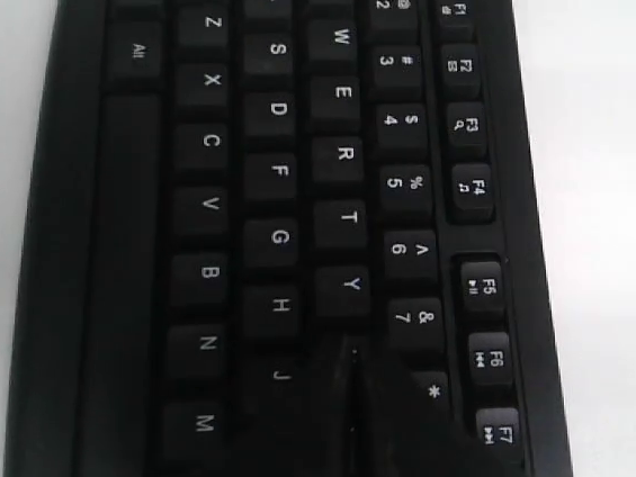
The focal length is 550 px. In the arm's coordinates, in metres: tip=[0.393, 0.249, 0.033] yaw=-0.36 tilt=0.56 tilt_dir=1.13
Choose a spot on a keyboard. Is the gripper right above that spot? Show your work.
Keyboard: pixel (269, 174)
Where the gripper would land: (346, 396)
Gap right in the image ≈ -0.023 m
Gap up in the image ≈ 0.060 m
Image right, in the arm's axes = (cos(yaw), sin(yaw)) = (cos(-0.36), sin(-0.36)) = (0.936, -0.352)
Image up, in the arm's axes = (-sin(yaw), cos(yaw)) = (0.352, 0.936)
Move = gap right · image right + gap up · image up = -0.023 · (0.936, -0.352) + 0.060 · (0.352, 0.936) = (0.000, 0.064) m
Target = tip + move = (0.393, 0.249) + (0.000, 0.064) = (0.393, 0.313) m
Distance to move = √(0.000² + 0.064²) = 0.064 m
Lined up (within 0.02 m)? 0.064 ≥ 0.02, so no
